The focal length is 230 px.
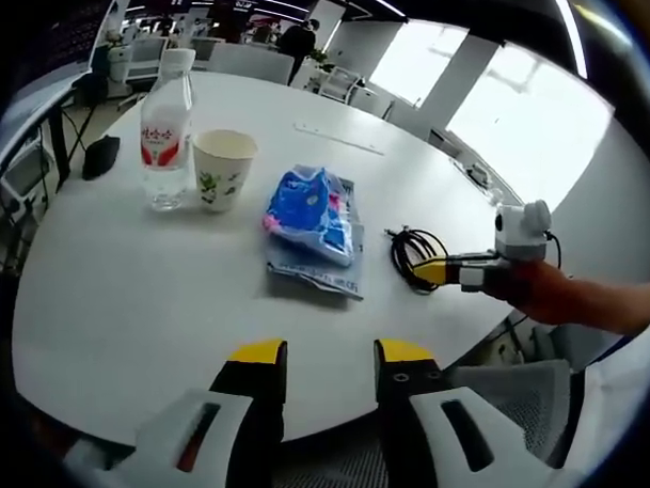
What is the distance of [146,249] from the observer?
17.6 centimetres

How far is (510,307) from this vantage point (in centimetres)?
39.8

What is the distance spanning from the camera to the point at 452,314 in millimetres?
295

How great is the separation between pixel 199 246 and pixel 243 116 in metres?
0.40

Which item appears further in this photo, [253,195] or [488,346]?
[488,346]

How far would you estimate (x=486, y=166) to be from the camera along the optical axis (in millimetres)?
2048

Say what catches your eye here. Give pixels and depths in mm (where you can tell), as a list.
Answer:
- blue packet (316,225)
- water bottle (167,127)
- paper cup (222,168): 198 mm
- table (143,319)

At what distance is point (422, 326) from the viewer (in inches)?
10.16

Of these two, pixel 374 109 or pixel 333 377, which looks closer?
pixel 333 377

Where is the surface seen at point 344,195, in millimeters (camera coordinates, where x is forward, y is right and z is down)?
(347, 30, -75)

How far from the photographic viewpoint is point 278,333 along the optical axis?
18.8 centimetres

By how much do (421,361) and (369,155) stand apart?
1.968ft

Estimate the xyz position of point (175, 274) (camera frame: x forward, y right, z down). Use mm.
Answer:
(177, -141, 29)

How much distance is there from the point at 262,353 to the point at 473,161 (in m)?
2.98

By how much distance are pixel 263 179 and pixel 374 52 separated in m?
4.92

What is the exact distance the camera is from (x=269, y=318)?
0.634 ft

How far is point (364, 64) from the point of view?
11.522 feet

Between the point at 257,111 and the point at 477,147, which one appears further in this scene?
the point at 477,147
